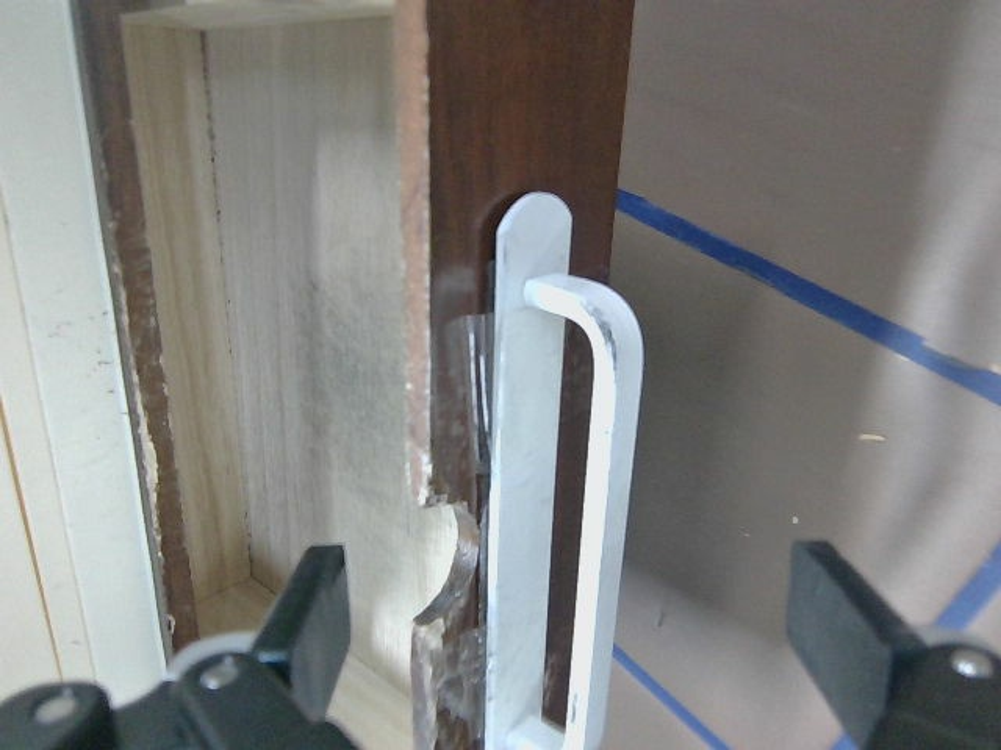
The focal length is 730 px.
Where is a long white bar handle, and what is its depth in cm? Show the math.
Pixel: (537, 296)
Edge pixels: (491, 471), (629, 475)
Apparent span = √((629 - 491)² + (475 - 471)²) = 138 px
Actual span ≈ 3.7 cm
Depth = focal length · actual span / apparent span = 730 · 3.7 / 138 = 19.6 cm
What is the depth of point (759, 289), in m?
0.311
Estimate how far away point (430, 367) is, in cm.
17.7
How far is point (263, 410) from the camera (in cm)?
38.4
